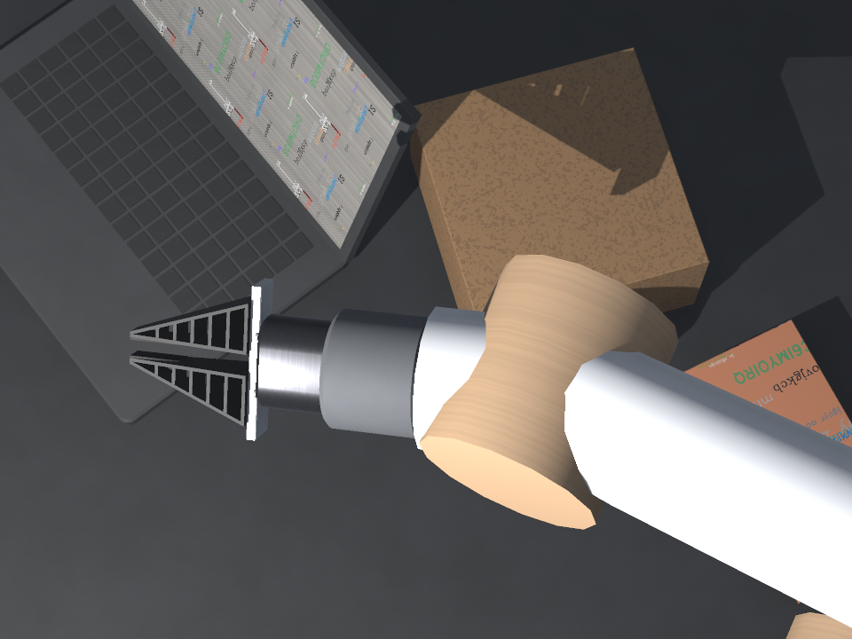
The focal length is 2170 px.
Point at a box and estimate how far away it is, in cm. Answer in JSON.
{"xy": [558, 182], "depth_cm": 159.5}
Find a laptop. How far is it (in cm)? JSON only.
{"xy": [185, 168], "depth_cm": 168.9}
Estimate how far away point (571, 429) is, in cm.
117.0
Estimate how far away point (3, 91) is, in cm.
171.0
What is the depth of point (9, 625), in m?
1.59
